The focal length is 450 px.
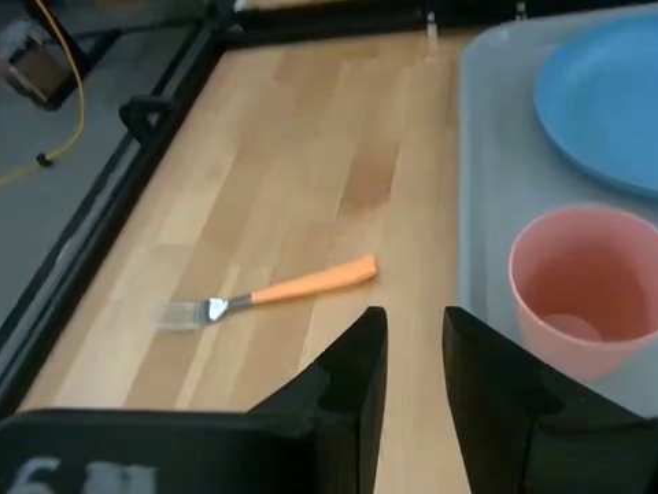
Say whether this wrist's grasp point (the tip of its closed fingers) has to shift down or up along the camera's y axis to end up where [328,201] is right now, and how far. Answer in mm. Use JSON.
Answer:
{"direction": "up", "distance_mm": 67}

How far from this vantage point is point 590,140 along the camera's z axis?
0.40 meters

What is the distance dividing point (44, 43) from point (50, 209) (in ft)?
5.14

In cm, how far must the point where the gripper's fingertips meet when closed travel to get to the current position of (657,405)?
25.4

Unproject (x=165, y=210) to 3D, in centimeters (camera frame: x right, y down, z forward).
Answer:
(-18.1, -4.0, 51.5)

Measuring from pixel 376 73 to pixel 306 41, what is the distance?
0.516 ft

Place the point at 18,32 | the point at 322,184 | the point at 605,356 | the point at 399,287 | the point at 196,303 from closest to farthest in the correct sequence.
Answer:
the point at 605,356 < the point at 399,287 < the point at 196,303 < the point at 322,184 < the point at 18,32

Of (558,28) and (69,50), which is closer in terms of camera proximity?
(558,28)

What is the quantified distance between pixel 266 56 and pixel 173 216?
1.016ft

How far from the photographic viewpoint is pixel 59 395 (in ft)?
1.31

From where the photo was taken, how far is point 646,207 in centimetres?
34.2

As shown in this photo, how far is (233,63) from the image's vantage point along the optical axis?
684 millimetres

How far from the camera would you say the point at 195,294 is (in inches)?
16.84

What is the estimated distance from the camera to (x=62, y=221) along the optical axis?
7.993 ft

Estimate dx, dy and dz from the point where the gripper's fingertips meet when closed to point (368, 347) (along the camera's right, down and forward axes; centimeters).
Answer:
(-1.4, -0.2, -2.7)

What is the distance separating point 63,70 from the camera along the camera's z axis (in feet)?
11.00

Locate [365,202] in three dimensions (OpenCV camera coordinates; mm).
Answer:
(37, -44, 439)

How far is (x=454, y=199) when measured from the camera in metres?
0.41

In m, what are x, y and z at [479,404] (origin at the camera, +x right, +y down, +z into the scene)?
(0.027, 0.028, 0.076)

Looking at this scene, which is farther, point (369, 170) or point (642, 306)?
point (369, 170)

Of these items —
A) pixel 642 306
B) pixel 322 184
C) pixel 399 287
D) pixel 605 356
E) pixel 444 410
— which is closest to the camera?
pixel 605 356

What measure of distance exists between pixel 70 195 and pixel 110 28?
1.94 meters

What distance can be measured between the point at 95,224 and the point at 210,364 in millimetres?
233

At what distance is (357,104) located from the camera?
1.772 feet

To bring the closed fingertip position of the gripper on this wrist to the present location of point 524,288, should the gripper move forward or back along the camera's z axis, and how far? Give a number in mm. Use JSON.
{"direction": "forward", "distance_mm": 144}

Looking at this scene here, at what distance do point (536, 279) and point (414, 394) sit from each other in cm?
12.1

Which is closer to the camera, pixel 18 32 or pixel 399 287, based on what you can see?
pixel 399 287
